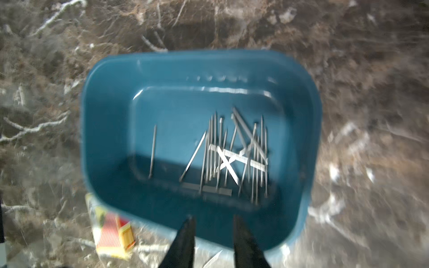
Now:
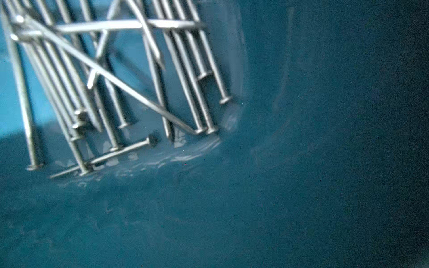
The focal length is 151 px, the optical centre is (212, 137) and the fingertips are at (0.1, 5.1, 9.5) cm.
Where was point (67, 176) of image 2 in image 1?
[191, 189]
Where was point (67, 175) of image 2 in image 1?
[191, 189]
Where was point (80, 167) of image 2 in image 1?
[199, 190]
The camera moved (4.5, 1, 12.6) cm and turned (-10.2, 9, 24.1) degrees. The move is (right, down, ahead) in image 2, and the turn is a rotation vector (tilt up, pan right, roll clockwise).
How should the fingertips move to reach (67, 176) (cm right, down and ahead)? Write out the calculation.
In image 1: (191, 189)
Lens distortion: small
With the camera's turn undone = (191, 189) rotated by (10.2, -9, -24.1) degrees = (186, 171)
Shift in x = 186 − 67 = 119 px
Pixels from centre = 186 − 212 = -26 px
Depth = (focal length × move right − pixels from centre × move ahead) ÷ shift = (151 × 4.5 − (-26) × 12.6) ÷ 119 = (679.5 − (-327.6)) ÷ 119 = 1007.1 ÷ 119 = 8.5 cm
Right of the camera ≈ -8.2 cm
Down from the camera ≈ 2.0 cm
Offset = (right, down, depth) − fingertips = (-8.2, 2.0, 8.5) − (0.1, 5.1, 9.5) = (-8.3, -3.1, -1.0) cm
Would the fingertips close on that exact spot? no
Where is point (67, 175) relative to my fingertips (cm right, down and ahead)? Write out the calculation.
In image 1: (191, 189)
Lens distortion: small
With the camera's turn undone = (191, 189) rotated by (10.2, -9, -24.1) degrees = (186, 171)
Shift in x = 186 − 67 = 119 px
Pixels from centre = 186 − 212 = -26 px
Depth = (focal length × move right − pixels from centre × move ahead) ÷ shift = (151 × 4.5 − (-26) × 12.6) ÷ 119 = (679.5 − (-327.6)) ÷ 119 = 1007.1 ÷ 119 = 8.5 cm
Right of the camera = (x − centre x) × depth ÷ focal length = (67 − 212) × 8.5 ÷ 151 = -8.2 cm
Down from the camera = (y − centre y) × depth ÷ focal length = (175 − 137) × 8.5 ÷ 151 = 2.1 cm
Offset = (right, down, depth) − fingertips = (-8.2, 2.1, 8.5) − (0.1, 5.1, 9.5) = (-8.3, -3.0, -1.0) cm
Would the fingertips close on that exact spot? no
